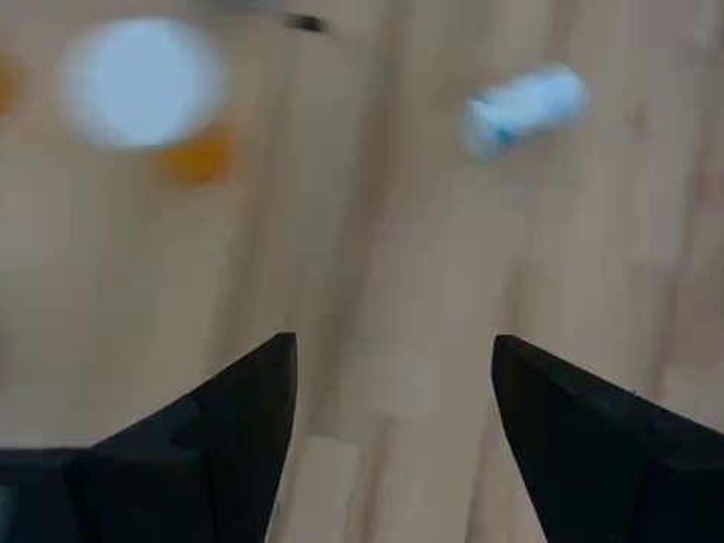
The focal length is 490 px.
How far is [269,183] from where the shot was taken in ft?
1.24

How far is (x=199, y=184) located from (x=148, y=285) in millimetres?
52

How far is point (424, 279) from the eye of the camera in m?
0.38

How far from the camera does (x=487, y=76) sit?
1.302ft

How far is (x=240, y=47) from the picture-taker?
383mm

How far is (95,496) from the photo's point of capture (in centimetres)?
3.6

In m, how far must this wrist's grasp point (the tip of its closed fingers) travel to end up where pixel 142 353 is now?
0.16

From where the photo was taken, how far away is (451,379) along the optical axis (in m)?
0.38

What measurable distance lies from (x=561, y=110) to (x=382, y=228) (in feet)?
0.51

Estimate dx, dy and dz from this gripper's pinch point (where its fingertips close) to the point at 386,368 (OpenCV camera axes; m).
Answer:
(0.010, 0.055, 0.266)

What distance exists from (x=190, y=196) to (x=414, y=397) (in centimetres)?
23.2

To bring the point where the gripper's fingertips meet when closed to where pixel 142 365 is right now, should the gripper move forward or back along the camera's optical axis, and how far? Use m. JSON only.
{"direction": "forward", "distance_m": 0.111}

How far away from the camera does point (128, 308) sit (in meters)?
0.22

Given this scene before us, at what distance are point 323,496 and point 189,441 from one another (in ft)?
1.11

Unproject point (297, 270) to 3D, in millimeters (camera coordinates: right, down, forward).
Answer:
(-49, -1, 375)

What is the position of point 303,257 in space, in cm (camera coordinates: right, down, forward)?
(-4.5, -1.1, 37.6)

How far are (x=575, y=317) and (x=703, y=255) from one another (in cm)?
12.2

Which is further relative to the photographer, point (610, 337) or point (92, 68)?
point (610, 337)

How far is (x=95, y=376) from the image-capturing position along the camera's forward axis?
0.22m

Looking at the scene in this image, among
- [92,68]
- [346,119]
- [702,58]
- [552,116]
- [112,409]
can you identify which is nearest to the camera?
[92,68]

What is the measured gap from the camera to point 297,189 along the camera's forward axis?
37.9 cm

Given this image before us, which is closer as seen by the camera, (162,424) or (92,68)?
(162,424)

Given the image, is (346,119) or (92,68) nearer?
(92,68)

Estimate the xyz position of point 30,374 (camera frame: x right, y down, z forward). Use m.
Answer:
(-0.149, 0.046, 0.216)

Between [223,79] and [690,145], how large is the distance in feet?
1.26

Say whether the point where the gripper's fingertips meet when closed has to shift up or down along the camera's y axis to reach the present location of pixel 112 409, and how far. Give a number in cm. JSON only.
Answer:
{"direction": "down", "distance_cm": 4.2}

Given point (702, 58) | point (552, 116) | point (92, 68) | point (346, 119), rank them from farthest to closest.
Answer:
point (702, 58) → point (346, 119) → point (552, 116) → point (92, 68)
